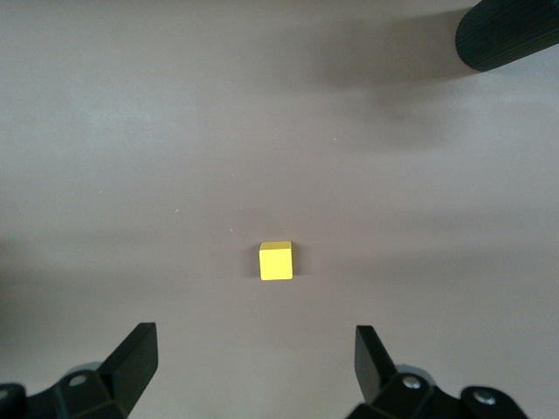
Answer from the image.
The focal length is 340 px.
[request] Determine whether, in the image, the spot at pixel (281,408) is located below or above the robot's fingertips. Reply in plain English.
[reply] The spot at pixel (281,408) appears below the robot's fingertips in the image.
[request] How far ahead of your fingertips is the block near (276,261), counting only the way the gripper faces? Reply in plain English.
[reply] Roughly 34.7 cm.
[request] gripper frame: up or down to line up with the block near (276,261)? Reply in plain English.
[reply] The gripper should go down.
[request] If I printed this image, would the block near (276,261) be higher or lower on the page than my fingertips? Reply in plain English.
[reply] The block near (276,261) is higher in the image.
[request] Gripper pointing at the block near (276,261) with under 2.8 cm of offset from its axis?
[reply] nope
